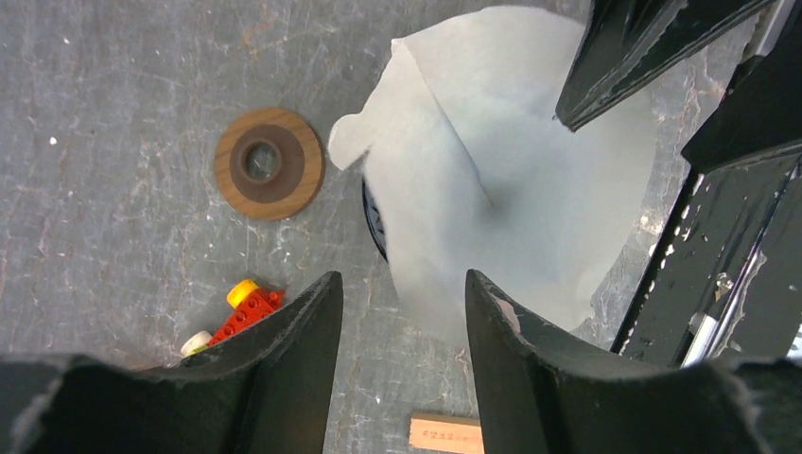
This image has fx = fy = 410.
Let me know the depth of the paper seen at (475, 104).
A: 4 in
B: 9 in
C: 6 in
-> C
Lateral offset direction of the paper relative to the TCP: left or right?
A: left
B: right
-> B
